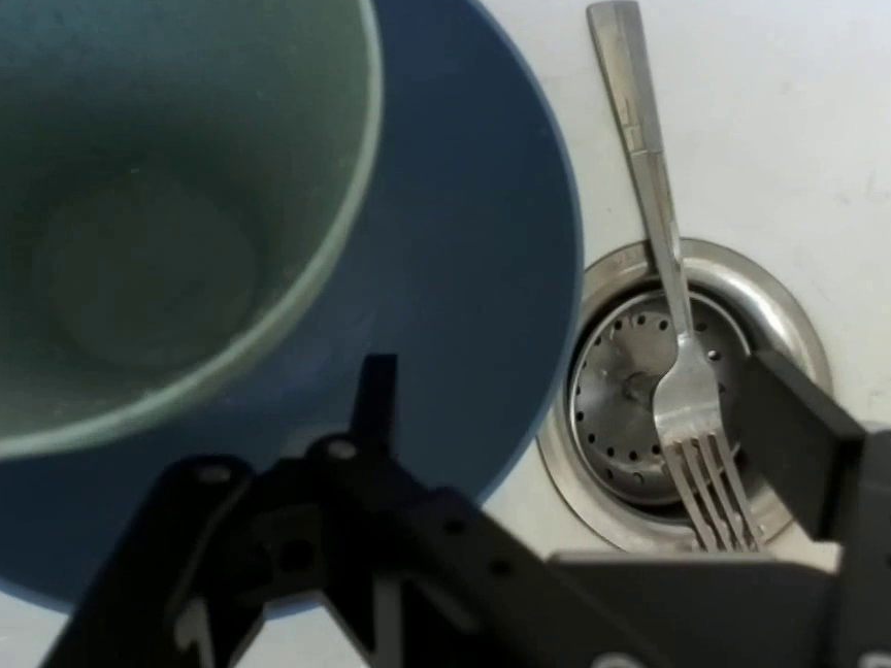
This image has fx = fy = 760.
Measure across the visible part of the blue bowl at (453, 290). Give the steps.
Actual size ~ 16.1 cm
Edge pixels: (40, 605), (537, 86)
Size in the image = sqrt((537 - 40)**2 + (605 - 86)**2) = 719 px
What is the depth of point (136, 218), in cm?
22.0
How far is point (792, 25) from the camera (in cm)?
28.6
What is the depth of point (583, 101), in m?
0.270
